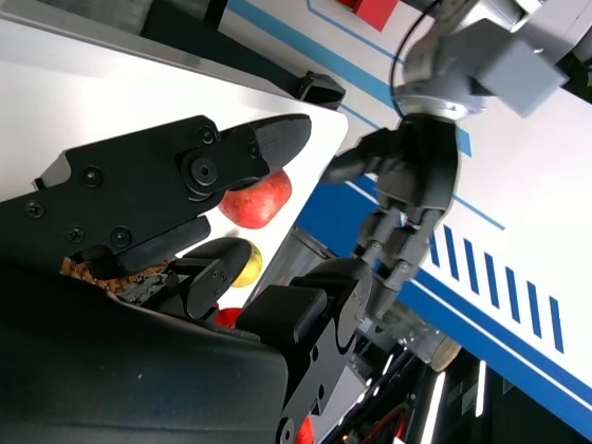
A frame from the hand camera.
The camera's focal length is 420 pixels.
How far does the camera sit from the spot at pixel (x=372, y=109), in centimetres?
approx. 89.2 centimetres
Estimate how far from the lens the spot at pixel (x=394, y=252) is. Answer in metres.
approx. 0.345 metres
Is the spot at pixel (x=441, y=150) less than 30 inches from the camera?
yes
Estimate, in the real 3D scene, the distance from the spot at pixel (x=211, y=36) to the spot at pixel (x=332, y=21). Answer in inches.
approx. 10.1 inches
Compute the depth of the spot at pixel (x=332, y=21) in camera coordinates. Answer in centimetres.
approx. 88.7 centimetres
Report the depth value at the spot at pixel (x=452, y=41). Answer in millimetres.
approx. 281 millimetres
